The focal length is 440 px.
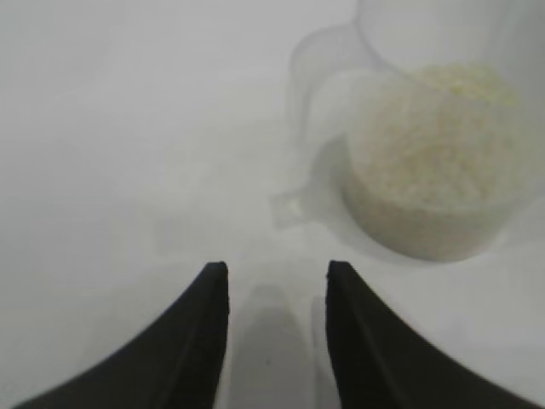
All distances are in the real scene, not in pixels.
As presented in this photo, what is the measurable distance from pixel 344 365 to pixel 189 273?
0.270 ft

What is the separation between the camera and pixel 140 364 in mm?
73

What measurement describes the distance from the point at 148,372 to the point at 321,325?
0.09 m

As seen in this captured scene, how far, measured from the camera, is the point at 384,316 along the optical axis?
0.09 meters

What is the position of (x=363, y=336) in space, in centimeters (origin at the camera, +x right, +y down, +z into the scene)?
(1.6, 2.7, 8.5)

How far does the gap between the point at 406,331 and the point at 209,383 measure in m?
0.04

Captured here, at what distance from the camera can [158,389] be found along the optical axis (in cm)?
6.5

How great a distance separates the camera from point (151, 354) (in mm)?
76

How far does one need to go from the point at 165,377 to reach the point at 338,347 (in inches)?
1.98

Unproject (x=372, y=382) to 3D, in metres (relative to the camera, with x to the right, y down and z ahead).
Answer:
(0.016, 0.032, 0.076)

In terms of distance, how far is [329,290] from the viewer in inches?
4.56

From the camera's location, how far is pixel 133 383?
0.219ft

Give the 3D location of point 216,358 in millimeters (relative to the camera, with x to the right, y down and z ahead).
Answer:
(-15, 40, 106)

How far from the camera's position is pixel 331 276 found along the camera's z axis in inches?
4.43

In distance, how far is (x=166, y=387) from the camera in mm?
65

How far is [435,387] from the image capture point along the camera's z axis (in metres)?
0.07

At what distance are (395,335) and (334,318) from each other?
1.06 inches
